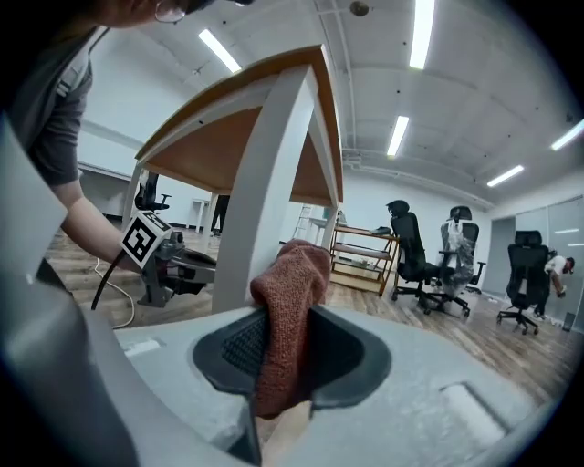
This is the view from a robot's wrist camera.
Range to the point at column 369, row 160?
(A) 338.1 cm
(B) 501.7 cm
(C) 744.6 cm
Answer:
(A) 338.1 cm
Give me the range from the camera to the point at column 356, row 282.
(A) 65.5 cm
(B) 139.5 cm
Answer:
(B) 139.5 cm
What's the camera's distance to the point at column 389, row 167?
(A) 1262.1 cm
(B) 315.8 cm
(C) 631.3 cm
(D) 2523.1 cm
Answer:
(B) 315.8 cm
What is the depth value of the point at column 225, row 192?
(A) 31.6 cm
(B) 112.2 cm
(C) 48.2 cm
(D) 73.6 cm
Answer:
(B) 112.2 cm
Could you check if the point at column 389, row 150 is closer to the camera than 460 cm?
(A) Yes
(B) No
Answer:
(A) Yes
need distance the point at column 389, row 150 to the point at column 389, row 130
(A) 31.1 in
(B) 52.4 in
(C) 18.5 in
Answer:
(A) 31.1 in
